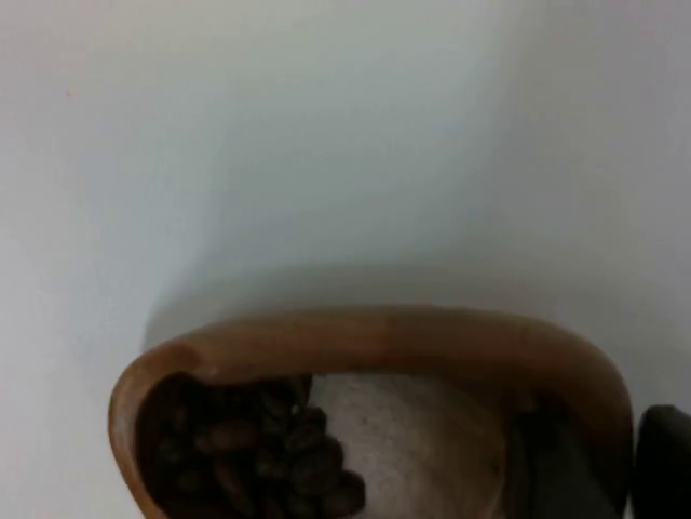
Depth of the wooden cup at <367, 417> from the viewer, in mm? 138
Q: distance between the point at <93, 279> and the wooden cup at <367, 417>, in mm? 65
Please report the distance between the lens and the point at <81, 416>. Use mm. 147
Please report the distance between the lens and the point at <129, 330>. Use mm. 143
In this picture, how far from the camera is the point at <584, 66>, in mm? 129
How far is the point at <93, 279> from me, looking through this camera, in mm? 142
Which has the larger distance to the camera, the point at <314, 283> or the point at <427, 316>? point at <314, 283>
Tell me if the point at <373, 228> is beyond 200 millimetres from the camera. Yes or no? no
